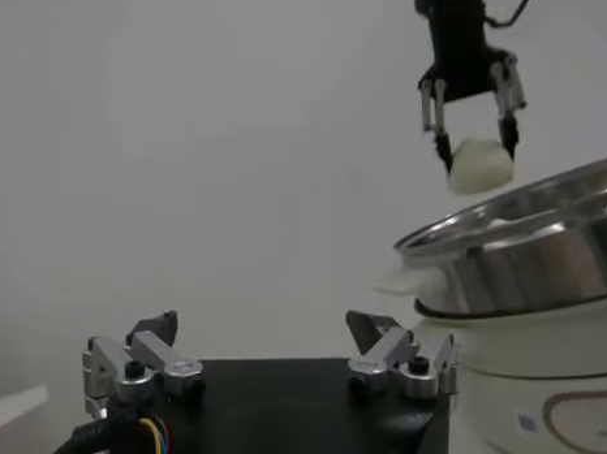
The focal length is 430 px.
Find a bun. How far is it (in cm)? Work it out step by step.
Pixel: (474, 167)
Edges: (481, 138), (481, 191)
Span in pixels = 191 - 138 = 53 px
Actual span: about 5.5 cm
Depth = focal length * actual span / span in pixels = 430 * 5.5 / 53 = 44.6 cm
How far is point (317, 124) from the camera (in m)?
0.706
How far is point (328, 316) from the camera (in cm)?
72.3
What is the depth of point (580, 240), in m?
0.306
